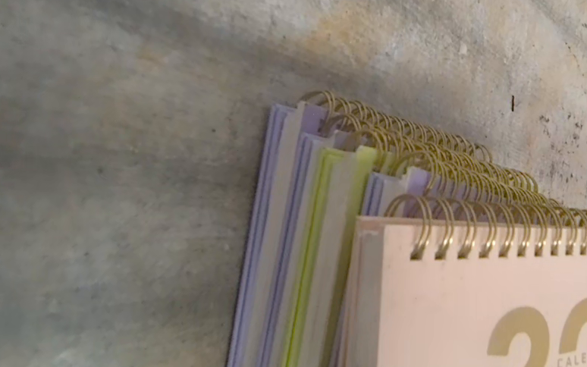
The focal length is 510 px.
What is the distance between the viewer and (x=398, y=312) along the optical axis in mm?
123

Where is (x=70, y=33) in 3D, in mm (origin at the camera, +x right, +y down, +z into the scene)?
(-50, -34, 133)

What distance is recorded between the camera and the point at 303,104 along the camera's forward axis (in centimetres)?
16.4

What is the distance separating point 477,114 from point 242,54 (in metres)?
0.158

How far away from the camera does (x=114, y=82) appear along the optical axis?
0.141 m

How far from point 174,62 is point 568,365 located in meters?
0.148

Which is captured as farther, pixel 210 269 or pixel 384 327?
pixel 210 269

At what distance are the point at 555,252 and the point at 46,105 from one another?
14.4 centimetres

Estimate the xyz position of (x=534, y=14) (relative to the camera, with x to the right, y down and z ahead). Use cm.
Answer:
(16.1, -10.7, 31.0)

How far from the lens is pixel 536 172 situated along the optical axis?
33.7 cm

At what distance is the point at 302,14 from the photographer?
0.178 m

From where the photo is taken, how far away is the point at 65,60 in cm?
13.3

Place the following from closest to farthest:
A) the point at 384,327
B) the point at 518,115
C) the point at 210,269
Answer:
the point at 384,327 < the point at 210,269 < the point at 518,115

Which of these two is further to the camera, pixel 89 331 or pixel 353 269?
pixel 89 331

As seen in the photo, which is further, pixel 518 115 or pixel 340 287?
pixel 518 115

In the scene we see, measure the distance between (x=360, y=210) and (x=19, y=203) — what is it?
0.258ft

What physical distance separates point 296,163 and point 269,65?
0.033 m

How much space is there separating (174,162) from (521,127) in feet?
0.791

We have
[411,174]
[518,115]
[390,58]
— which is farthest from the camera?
[518,115]

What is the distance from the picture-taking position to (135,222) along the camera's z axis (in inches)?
5.90

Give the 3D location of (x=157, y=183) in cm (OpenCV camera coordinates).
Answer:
(-3.4, -0.1, 15.2)

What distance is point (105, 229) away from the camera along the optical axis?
145 mm

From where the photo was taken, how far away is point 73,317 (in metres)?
0.143
